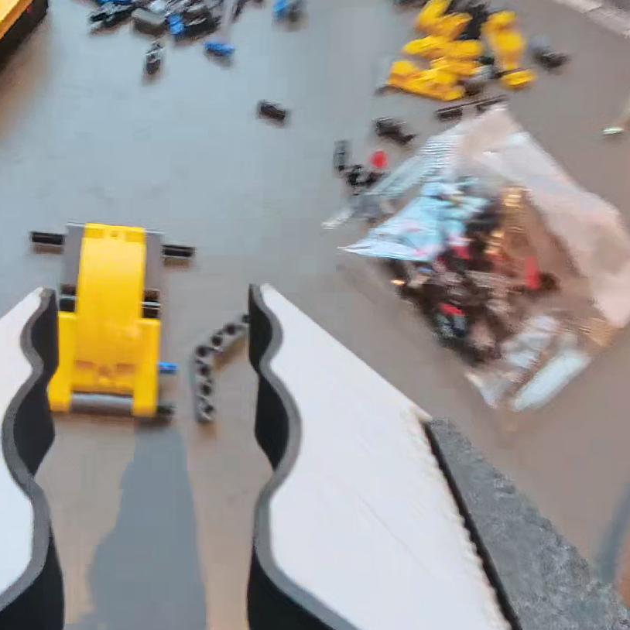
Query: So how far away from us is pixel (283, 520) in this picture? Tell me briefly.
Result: That's 3.1 in.
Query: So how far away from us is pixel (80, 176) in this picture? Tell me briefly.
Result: That's 10.6 in.
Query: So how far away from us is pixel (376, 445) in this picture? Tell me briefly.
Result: That's 3.7 in.
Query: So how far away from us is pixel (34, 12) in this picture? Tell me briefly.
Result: That's 11.5 in.
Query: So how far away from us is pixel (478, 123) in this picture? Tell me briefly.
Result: That's 13.2 in.
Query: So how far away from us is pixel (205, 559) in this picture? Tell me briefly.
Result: That's 8.3 in.
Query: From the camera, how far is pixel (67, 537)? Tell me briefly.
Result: Close to 7.7 in.
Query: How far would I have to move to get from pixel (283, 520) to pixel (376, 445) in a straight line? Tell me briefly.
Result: The distance is about 0.8 in.
